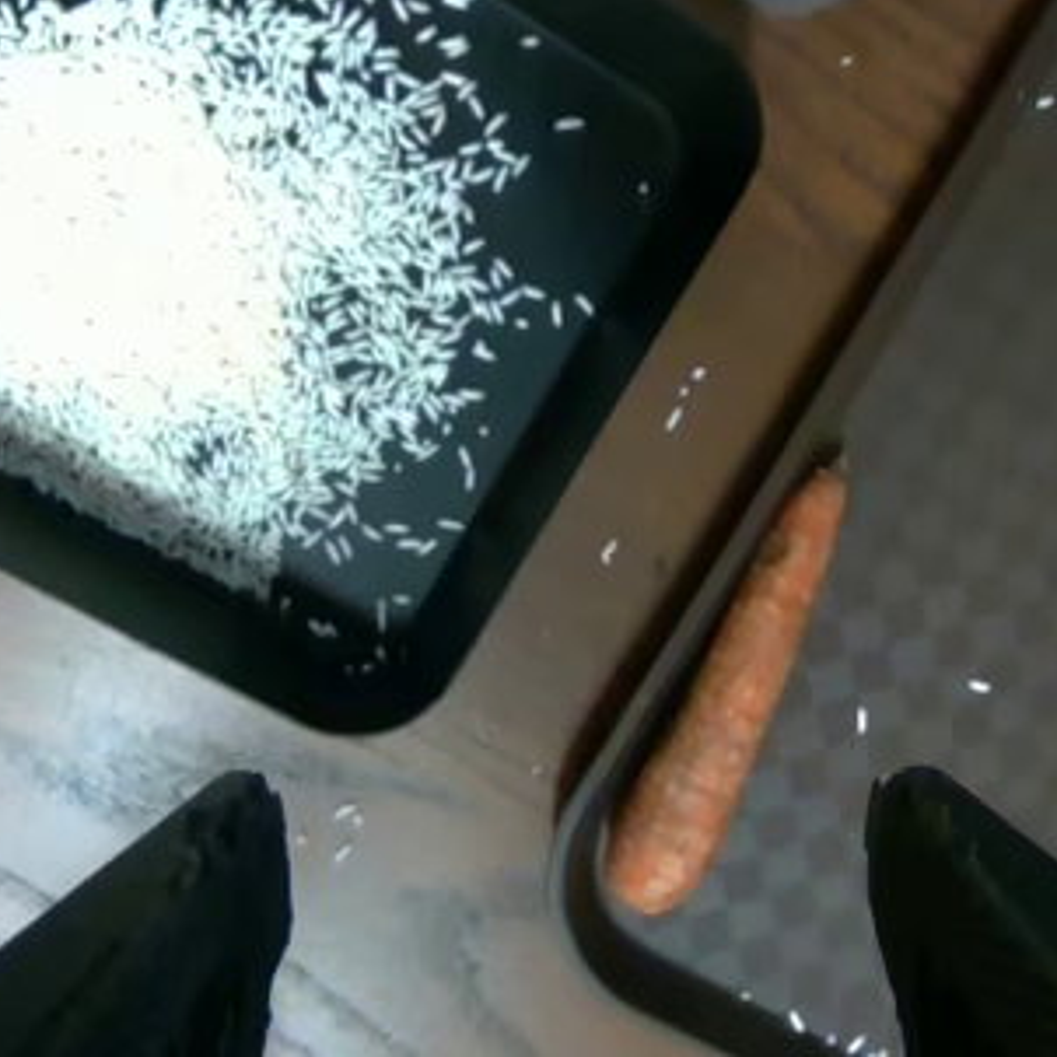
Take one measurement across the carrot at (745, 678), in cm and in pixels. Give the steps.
True size ~ 12.6 cm
Opposite edges: (631, 907), (842, 485)
Size in the image = sqrt((842 - 631)**2 + (907 - 485)**2) = 472 px
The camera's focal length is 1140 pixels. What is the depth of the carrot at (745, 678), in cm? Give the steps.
Depth = focal length * true size / size in the image = 1140 * 12.6 / 472 = 30.4 cm
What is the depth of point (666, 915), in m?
0.322
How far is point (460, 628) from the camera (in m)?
0.290
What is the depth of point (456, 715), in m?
0.311
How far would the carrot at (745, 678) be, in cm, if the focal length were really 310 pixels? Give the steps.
Depth = focal length * true size / size in the image = 310 * 12.6 / 472 = 8.3 cm
